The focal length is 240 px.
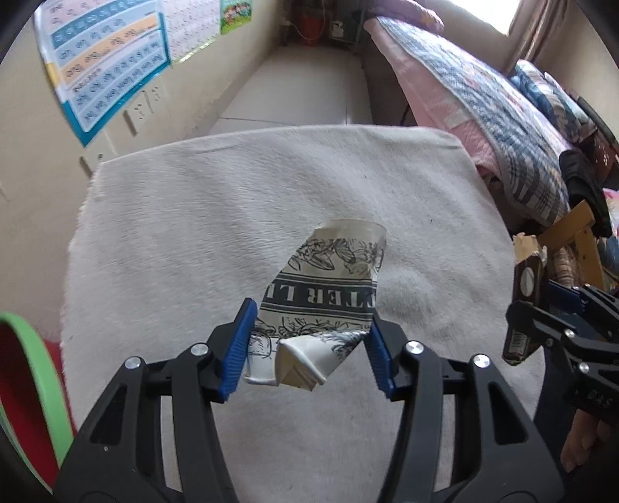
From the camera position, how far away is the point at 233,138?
0.248m

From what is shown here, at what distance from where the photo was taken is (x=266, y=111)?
1.004 meters

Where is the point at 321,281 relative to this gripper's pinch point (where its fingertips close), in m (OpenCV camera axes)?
(0.006, -0.018, -0.026)

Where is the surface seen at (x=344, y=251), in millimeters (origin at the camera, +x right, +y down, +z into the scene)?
(17, 3, 110)

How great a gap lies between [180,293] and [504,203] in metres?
0.467

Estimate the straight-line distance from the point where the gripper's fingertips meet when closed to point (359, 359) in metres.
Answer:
0.074

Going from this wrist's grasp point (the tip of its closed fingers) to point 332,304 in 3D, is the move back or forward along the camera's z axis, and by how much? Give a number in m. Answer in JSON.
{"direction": "back", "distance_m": 0.031}

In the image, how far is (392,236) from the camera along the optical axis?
0.704ft

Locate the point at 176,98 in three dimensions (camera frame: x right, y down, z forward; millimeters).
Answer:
(-437, -479, 591)

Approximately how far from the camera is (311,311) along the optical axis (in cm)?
9.9

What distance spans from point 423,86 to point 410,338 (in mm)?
604

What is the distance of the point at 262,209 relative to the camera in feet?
0.690

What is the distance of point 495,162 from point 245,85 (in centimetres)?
131.2

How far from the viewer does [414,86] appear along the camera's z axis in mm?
503

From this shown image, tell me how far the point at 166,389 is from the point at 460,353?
0.735 ft

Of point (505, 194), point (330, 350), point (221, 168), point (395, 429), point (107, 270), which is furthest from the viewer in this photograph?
point (505, 194)

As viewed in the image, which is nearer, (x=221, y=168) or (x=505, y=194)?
(x=221, y=168)

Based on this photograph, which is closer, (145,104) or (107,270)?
(107,270)

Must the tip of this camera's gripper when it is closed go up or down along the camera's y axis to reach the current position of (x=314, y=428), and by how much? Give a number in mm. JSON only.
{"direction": "down", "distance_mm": 99}

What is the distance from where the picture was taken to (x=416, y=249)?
21.1 cm

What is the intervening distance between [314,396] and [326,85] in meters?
1.492

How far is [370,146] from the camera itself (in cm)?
26.7

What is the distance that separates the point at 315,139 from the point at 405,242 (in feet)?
0.505

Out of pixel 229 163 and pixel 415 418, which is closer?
pixel 415 418

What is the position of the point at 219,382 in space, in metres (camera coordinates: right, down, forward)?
(-0.029, 0.045, 0.065)

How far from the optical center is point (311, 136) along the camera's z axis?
0.262m

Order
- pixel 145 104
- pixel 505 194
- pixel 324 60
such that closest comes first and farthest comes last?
pixel 505 194 → pixel 145 104 → pixel 324 60
